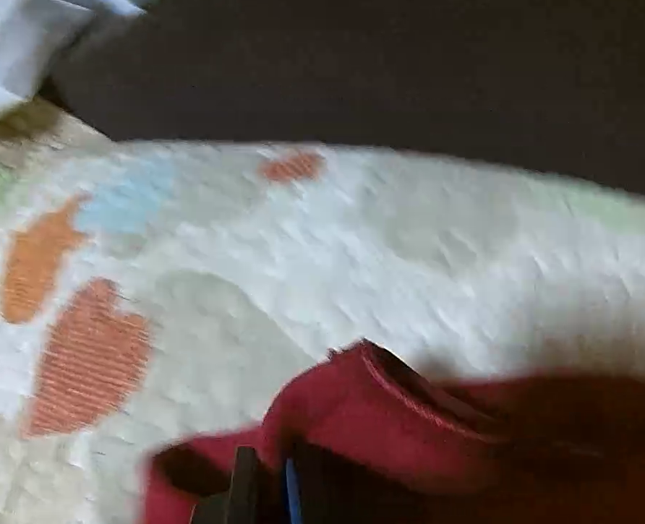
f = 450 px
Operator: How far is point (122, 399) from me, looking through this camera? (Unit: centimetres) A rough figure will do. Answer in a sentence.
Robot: Point (122, 399) sits 18 centimetres from the camera.
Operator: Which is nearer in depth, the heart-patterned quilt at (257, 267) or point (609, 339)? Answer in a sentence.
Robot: Between the heart-patterned quilt at (257, 267) and point (609, 339), the one that comes first in depth is point (609, 339).
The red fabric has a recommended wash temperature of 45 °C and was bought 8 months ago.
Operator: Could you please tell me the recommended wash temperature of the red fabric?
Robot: The recommended wash temperature of the red fabric is 45 °C.
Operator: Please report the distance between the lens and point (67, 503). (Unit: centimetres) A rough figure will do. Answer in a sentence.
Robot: In camera coordinates, point (67, 503) has a depth of 15 centimetres.
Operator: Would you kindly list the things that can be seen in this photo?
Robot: Red cloth, patterned quilted fabric, dark surface, whitish item in the corner, dark gripper parts
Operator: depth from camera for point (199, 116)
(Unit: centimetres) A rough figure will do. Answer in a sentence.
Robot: Point (199, 116) lies at roughly 33 centimetres from the camera.
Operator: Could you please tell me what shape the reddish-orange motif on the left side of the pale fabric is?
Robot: A heart shape
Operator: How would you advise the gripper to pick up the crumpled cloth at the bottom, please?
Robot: Pinch a raised fold gently
